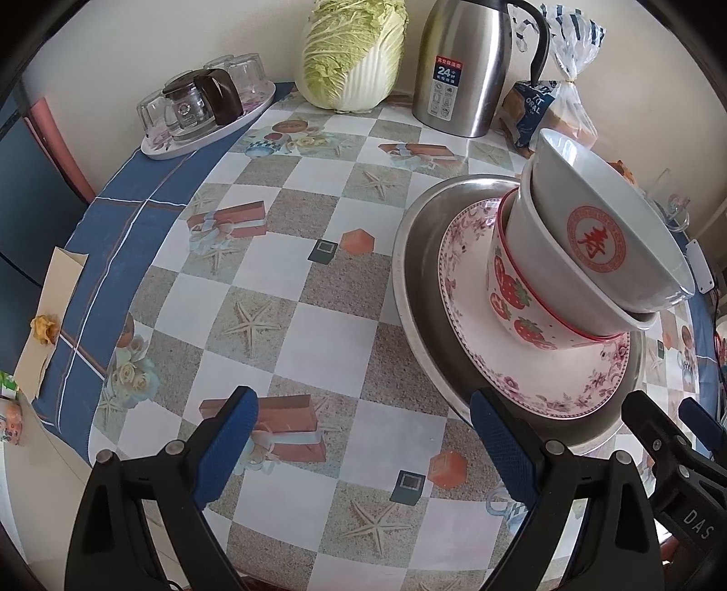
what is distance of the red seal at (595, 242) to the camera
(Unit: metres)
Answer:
Roughly 0.073 metres
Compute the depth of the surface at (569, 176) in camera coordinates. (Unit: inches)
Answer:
Roughly 2.8 inches
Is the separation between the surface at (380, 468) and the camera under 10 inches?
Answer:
Yep
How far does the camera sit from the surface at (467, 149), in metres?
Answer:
Roughly 0.310 metres
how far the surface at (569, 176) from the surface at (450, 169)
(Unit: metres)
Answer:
Roughly 0.248 metres
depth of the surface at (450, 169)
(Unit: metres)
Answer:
Roughly 0.286 metres
